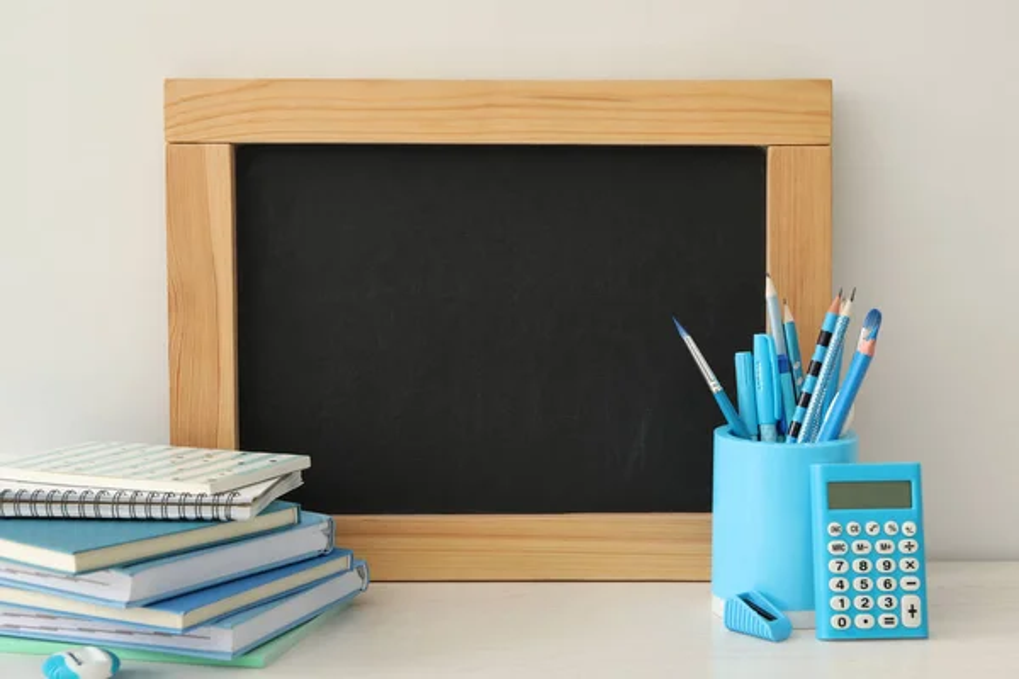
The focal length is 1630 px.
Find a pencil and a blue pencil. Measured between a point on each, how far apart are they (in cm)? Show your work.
Pencil: at (780, 357), depth ≈ 89.5 cm
Blue pencil: at (816, 367), depth ≈ 88.2 cm
Gap across the image ≈ 1.8 cm
Depth gap = 89.5 − 88.2 = 1.3 cm
Straight-line distance = √(gap across the image² + depth gap²) = √(1.8² + 1.3²) = 2.2 cm
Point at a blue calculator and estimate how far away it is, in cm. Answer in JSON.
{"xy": [868, 550], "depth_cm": 84.6}
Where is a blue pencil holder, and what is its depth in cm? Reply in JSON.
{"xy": [766, 520], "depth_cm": 86.7}
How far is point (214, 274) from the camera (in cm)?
95.9
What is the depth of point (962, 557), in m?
1.007
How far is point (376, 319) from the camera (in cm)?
96.7
